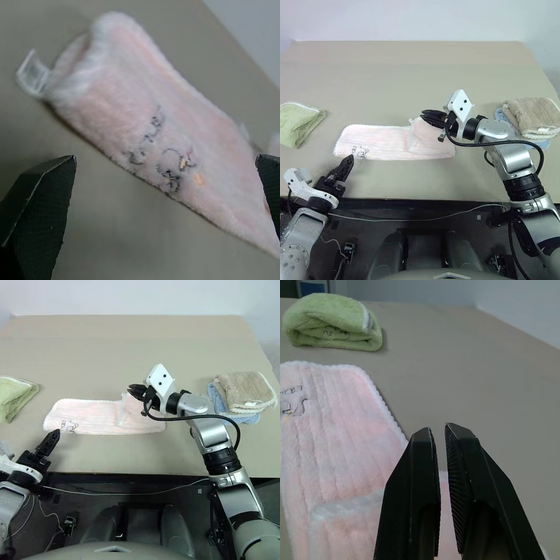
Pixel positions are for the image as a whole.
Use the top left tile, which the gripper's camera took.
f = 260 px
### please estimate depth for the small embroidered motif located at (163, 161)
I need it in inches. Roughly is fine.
6

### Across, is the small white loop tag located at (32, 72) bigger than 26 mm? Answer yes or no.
no

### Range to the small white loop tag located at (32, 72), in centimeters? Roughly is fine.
12

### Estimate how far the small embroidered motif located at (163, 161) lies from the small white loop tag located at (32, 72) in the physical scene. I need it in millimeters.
79

